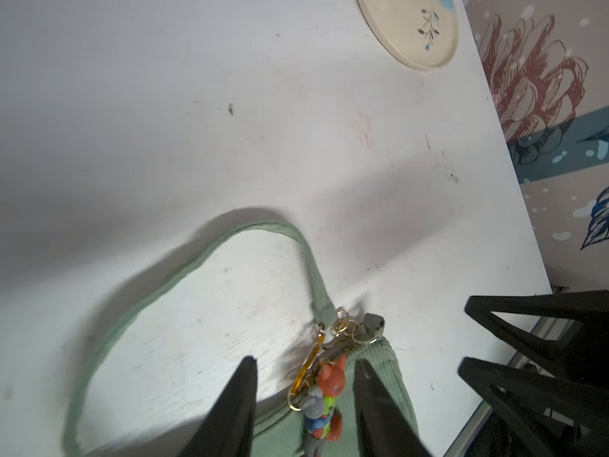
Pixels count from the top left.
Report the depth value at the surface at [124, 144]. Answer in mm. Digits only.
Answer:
193
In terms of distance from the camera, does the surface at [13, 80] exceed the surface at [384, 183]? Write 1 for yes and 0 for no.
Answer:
0
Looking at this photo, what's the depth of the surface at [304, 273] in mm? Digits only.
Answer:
250
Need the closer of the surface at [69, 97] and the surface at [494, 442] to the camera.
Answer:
surface at [69, 97]
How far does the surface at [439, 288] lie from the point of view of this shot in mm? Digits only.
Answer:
338
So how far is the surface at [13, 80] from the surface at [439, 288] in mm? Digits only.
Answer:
439
